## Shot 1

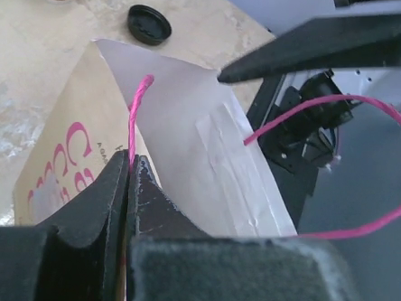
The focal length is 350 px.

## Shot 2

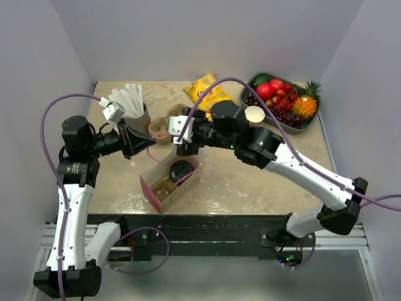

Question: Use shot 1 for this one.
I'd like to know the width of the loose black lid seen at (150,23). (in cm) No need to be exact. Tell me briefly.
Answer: It measures about 9 centimeters.

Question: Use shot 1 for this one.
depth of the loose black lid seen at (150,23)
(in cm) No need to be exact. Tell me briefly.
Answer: Looks like 68 centimeters.

